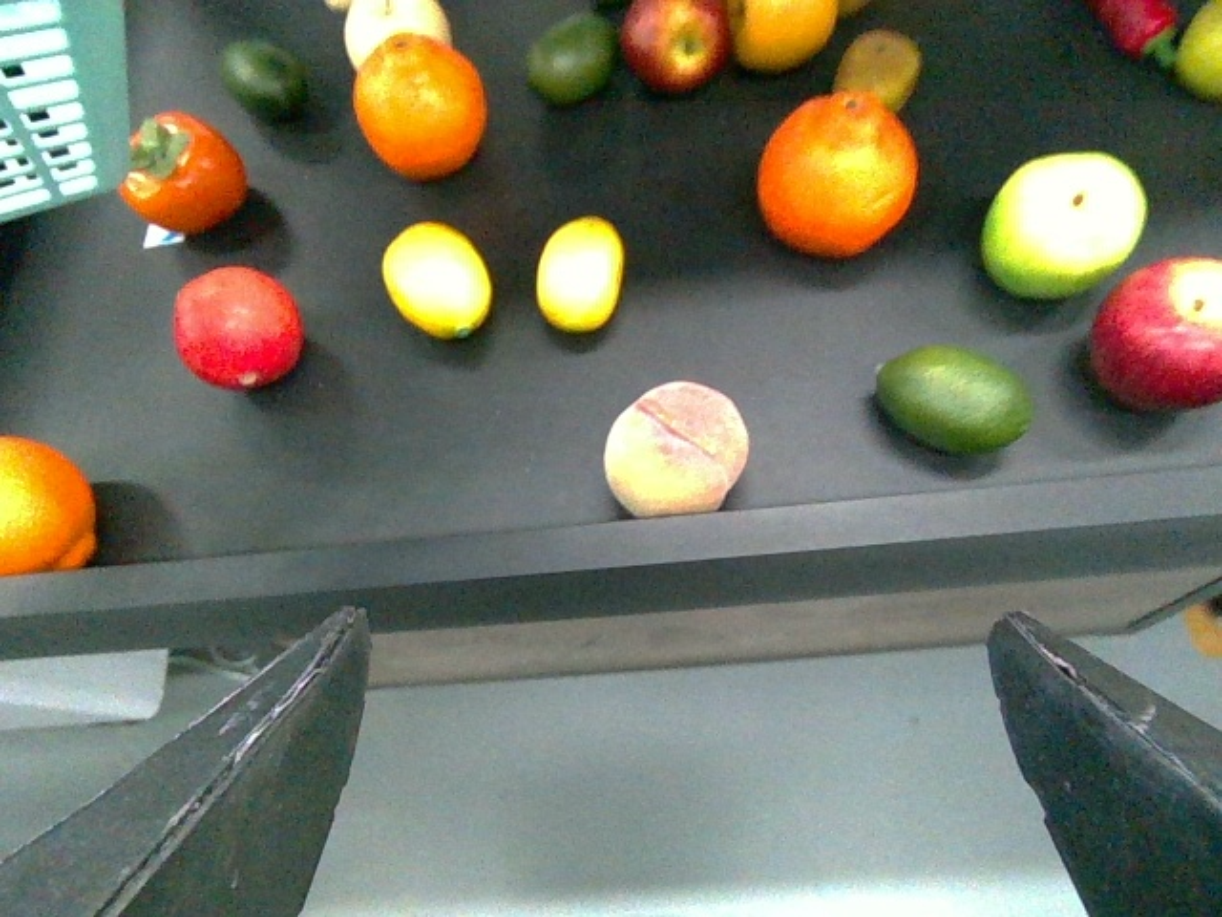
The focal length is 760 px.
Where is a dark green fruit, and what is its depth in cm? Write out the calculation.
Location: (953, 400)
Edge pixels: (877, 378), (1029, 423)
Span in pixels = √((1029 − 877)² + (423 − 378)²) = 159 px
True span ≈ 8.0 cm
Depth = focal length × true span ÷ span in pixels = 760 × 8.0 ÷ 159 = 38.2 cm
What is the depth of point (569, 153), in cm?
56.0
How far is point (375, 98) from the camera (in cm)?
50.1
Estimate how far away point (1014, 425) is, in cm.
39.4
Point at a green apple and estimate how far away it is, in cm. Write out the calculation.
Location: (1064, 224)
Edge pixels: (1064, 153), (1064, 298)
Span in pixels = 298 − 153 = 145 px
True span ≈ 8.2 cm
Depth = focal length × true span ÷ span in pixels = 760 × 8.2 ÷ 145 = 43.0 cm
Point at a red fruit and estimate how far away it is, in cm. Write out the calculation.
Location: (239, 325)
Edge pixels: (238, 266), (238, 390)
Span in pixels = 390 − 266 = 124 px
True span ≈ 7.7 cm
Depth = focal length × true span ÷ span in pixels = 760 × 7.7 ÷ 124 = 47.2 cm
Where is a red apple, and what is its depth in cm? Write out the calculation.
Location: (1159, 335)
Edge pixels: (1155, 264), (1155, 409)
Span in pixels = 409 − 264 = 145 px
True span ≈ 7.7 cm
Depth = focal length × true span ÷ span in pixels = 760 × 7.7 ÷ 145 = 40.4 cm
